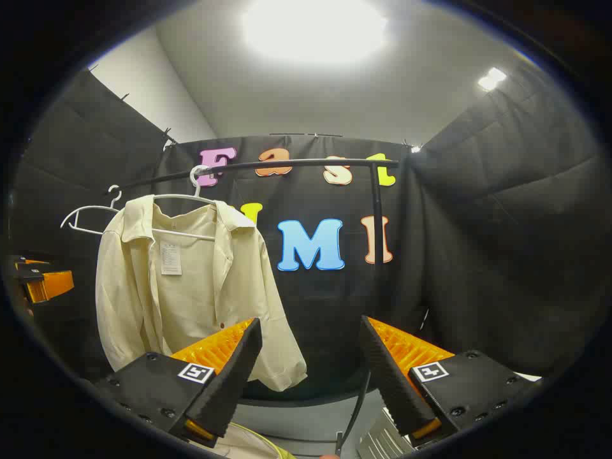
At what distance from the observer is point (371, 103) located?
2019 mm

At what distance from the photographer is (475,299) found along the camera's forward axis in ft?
1.860

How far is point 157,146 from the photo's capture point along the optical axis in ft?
3.533

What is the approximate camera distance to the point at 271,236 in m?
1.039

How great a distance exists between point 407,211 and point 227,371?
113.8 cm

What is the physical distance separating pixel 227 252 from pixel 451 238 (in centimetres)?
92.0

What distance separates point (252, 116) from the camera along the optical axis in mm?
2342

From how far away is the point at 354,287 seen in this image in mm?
966

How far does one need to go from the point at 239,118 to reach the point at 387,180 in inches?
92.73

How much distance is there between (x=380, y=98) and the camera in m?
1.906

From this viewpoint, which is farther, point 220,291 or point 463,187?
point 463,187

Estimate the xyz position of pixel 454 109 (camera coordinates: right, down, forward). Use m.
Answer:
(1.966, -1.850, 1.691)

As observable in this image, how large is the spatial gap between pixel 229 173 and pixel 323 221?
2.223 feet

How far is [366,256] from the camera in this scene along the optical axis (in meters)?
1.002

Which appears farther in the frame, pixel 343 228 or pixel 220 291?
pixel 343 228

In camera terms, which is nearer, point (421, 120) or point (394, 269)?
point (394, 269)

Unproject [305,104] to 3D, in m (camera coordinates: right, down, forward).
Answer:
(-0.022, -1.815, 2.144)
